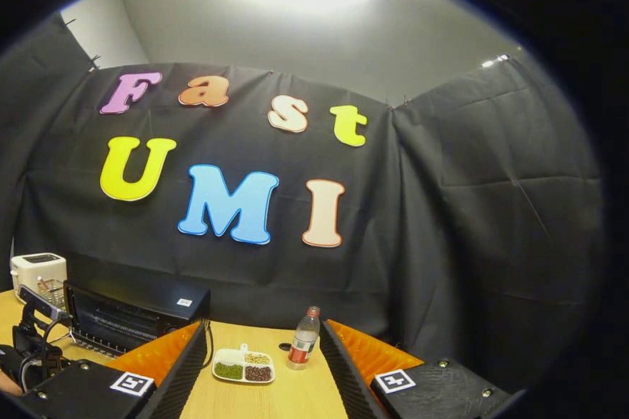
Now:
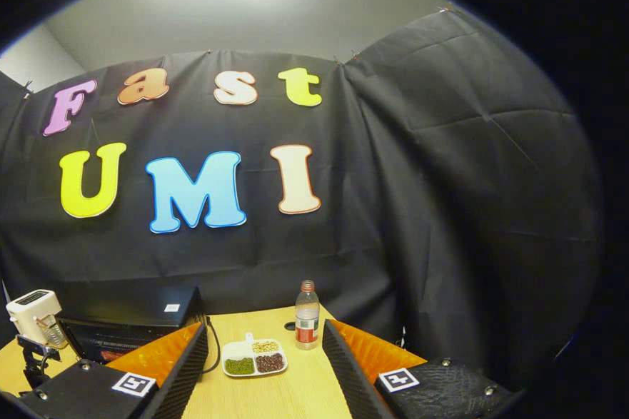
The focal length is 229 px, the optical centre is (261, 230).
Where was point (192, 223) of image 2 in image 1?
[218, 231]
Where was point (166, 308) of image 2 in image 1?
[178, 301]
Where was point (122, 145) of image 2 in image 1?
[172, 143]
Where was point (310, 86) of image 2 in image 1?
[358, 126]
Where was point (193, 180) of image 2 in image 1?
[230, 192]
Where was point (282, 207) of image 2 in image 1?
[305, 237]
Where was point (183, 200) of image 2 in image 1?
[216, 209]
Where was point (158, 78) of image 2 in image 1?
[220, 87]
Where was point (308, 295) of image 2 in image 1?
[312, 320]
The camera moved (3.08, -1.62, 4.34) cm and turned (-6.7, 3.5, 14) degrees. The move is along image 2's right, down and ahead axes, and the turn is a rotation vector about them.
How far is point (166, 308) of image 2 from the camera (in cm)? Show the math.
Match in image 1: (178, 301)
Lens distortion: too large to triangulate
Depth by eye ≈ 42.6 cm
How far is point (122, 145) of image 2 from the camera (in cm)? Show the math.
Match in image 1: (172, 143)
Lens distortion: too large to triangulate
Depth by eye ≈ 73.8 cm
